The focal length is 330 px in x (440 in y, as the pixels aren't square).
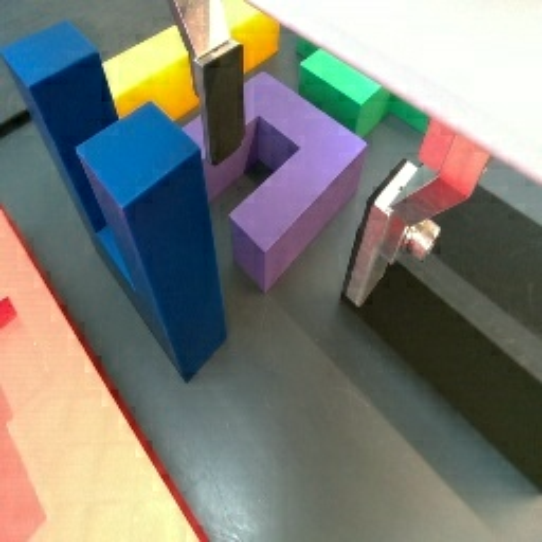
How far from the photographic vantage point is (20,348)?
0.444 ft

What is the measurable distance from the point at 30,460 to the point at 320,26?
0.13m

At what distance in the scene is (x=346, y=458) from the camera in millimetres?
162

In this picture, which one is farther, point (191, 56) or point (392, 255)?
point (191, 56)

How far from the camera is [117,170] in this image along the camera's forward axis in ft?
0.35

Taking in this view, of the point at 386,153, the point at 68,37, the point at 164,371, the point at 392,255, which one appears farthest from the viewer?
the point at 386,153

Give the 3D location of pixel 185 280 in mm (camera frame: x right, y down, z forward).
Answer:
(-33, 2, 138)

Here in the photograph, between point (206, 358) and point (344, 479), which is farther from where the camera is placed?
point (206, 358)

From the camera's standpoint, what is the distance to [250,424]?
0.17 meters

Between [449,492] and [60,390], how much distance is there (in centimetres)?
17.2

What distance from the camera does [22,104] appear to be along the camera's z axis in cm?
27.6

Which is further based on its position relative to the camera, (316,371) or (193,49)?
(316,371)

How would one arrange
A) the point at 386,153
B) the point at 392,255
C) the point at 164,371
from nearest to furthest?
the point at 392,255
the point at 164,371
the point at 386,153

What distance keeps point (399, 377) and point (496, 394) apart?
4.5cm

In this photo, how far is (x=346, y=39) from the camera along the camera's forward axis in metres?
0.07

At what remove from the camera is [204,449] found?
163mm

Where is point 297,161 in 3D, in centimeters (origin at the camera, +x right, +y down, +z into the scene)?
(2.1, -5.4, 21.4)

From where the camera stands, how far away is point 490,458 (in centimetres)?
16.2

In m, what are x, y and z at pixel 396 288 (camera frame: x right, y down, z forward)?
(0.065, 0.006, 0.163)

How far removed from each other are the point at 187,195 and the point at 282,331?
0.10 m

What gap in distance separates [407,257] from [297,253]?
2.95 inches

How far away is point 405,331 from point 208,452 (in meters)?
0.11

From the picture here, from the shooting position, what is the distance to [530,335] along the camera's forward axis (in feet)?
0.60
